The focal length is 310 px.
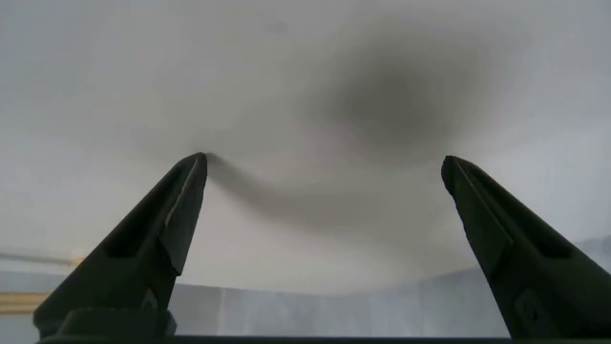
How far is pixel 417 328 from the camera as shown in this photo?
596 mm
